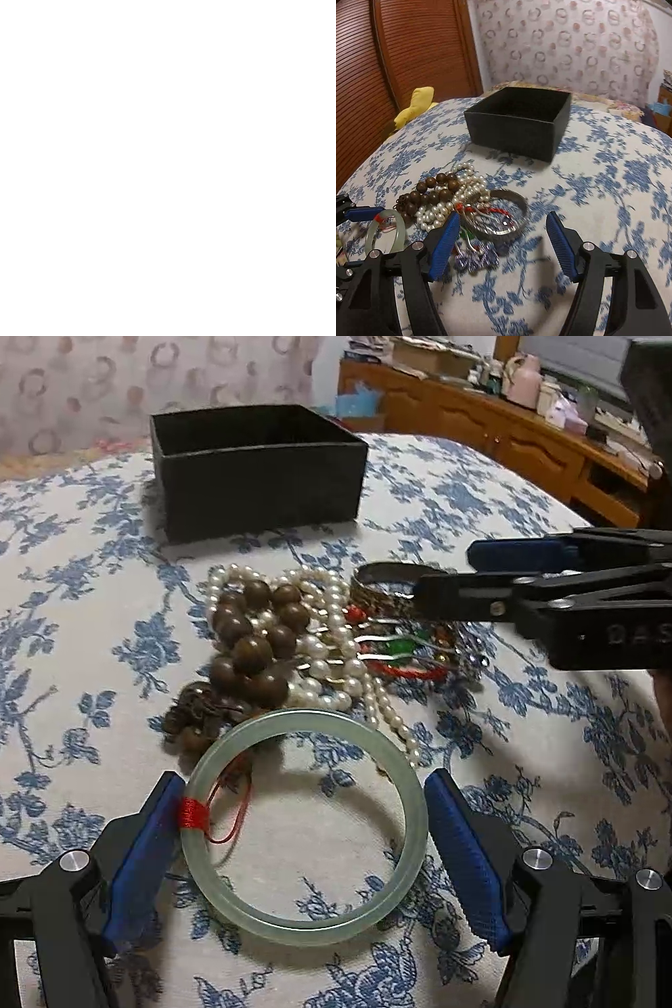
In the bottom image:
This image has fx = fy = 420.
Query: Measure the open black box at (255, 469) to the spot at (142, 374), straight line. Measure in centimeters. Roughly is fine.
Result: Around 198 cm.
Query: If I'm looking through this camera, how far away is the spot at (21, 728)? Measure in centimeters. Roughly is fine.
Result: Around 13 cm.
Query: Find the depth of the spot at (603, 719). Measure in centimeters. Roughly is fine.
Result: Around 18 cm.
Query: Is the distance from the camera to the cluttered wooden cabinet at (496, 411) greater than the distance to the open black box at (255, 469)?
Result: Yes.
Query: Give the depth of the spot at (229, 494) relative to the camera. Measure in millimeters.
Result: Around 220 mm.
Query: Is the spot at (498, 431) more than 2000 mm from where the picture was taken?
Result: No.
